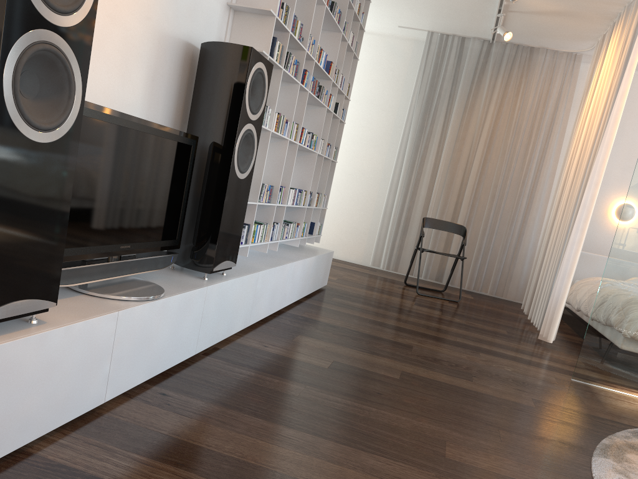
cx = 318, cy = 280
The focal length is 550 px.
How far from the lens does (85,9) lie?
1.31 metres

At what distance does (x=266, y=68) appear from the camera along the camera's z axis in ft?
8.08

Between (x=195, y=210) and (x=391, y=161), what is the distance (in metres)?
4.75

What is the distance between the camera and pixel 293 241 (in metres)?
4.11

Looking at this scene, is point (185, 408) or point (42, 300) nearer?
point (42, 300)

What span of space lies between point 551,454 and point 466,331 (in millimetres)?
2090

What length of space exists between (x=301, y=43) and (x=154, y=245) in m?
1.73

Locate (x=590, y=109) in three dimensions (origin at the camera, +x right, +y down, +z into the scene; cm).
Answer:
(234, -148, 475)

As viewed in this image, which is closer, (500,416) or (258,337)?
(500,416)

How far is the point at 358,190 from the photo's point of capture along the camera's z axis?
6.91m

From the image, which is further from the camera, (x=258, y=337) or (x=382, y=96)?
(x=382, y=96)

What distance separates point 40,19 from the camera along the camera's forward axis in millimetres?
1191

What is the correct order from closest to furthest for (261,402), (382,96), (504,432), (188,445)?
(188,445)
(261,402)
(504,432)
(382,96)

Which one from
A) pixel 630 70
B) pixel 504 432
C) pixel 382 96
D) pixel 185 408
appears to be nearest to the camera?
pixel 185 408

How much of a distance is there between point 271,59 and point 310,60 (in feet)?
2.46

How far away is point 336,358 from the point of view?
284 cm

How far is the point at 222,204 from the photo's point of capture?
2.37 metres

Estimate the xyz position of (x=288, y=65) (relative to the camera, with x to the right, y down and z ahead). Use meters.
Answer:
(-0.17, -1.19, 3.03)

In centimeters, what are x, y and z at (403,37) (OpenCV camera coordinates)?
(101, -291, 657)

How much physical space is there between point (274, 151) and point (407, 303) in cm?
214

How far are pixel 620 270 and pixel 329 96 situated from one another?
7.32ft

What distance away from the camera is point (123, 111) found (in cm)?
207

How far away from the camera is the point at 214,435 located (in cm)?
175
